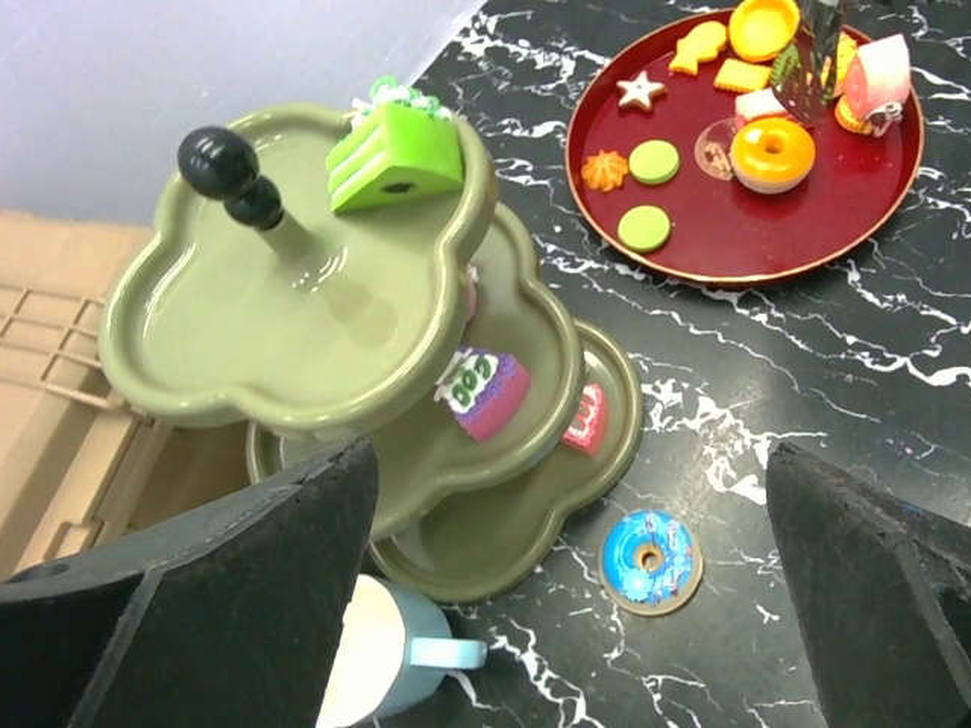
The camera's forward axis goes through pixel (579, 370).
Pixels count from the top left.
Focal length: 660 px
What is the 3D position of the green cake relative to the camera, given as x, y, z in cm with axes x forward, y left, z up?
(27.8, 8.0, 8.8)
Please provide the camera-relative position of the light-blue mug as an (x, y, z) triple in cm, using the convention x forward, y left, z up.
(36.7, 10.0, -15.8)
